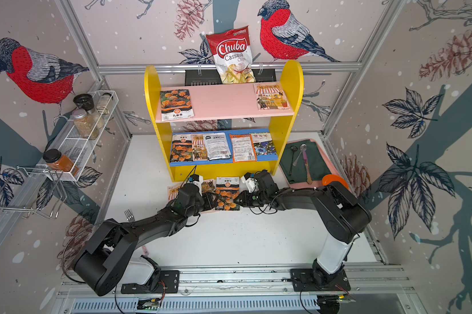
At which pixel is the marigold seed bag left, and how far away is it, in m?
(176, 104), 0.772 m
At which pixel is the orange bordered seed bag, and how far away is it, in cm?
(242, 146), 98.1 cm
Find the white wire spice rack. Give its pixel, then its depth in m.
(69, 161), 0.654 m
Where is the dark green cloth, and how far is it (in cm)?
(292, 159), 110.3 cm
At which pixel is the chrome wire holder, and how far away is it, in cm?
(42, 192), 68.3 cm
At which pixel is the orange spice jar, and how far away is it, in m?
(54, 159), 0.595 m
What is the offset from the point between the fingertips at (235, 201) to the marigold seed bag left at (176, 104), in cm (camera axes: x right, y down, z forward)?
-23.5, -40.6, -16.9
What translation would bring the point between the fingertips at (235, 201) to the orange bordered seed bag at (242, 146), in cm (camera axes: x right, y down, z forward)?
3.7, -25.4, 4.0
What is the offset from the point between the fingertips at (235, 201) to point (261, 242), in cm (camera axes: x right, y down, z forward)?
9.7, 14.3, -9.8
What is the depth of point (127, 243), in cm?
44.3
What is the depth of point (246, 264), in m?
0.792
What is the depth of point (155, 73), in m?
0.793
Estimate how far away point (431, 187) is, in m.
0.663
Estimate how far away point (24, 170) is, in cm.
60.4
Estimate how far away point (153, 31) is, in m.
0.851
